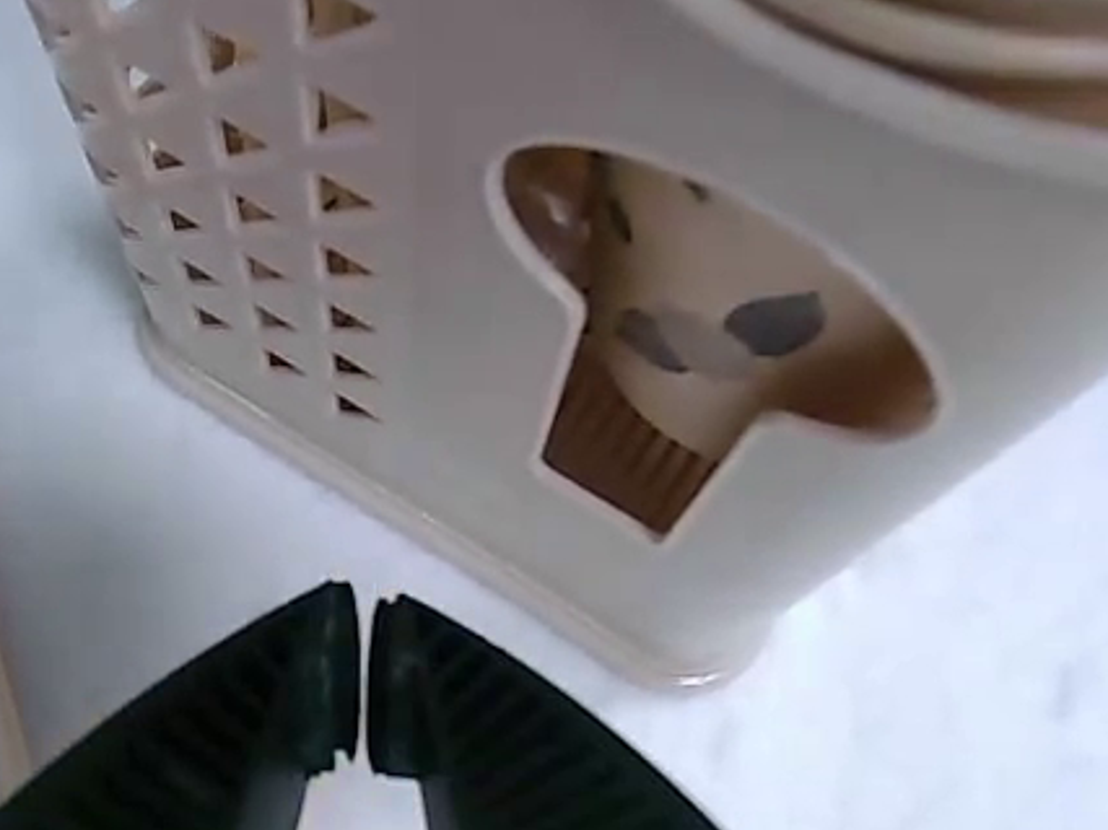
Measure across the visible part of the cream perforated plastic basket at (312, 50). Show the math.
Physical size: about 12.8 cm
Edges: (33, 6), (998, 448)
Size in pixels = sqrt((998 - 33)^2 + (448 - 6)^2) = 1061 px
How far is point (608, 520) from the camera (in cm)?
18.0
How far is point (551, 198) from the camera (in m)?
0.137
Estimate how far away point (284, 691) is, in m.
0.116
